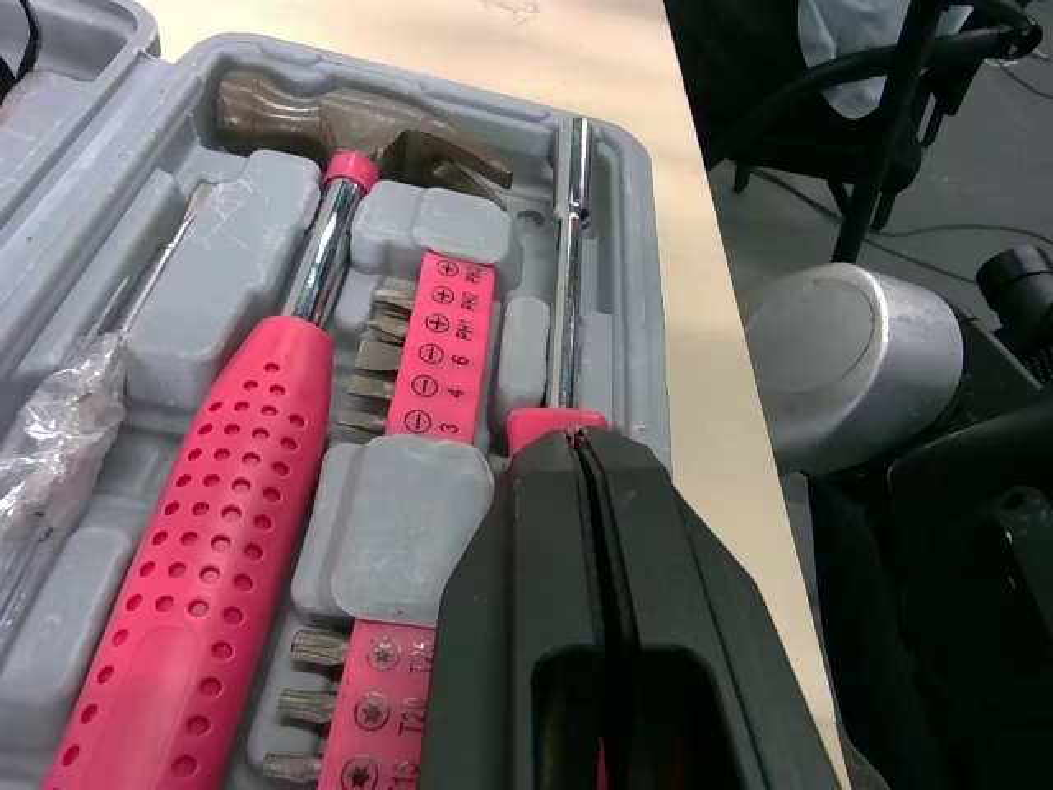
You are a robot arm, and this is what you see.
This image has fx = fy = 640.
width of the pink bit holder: 1.6 centimetres
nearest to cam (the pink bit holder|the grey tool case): The pink bit holder
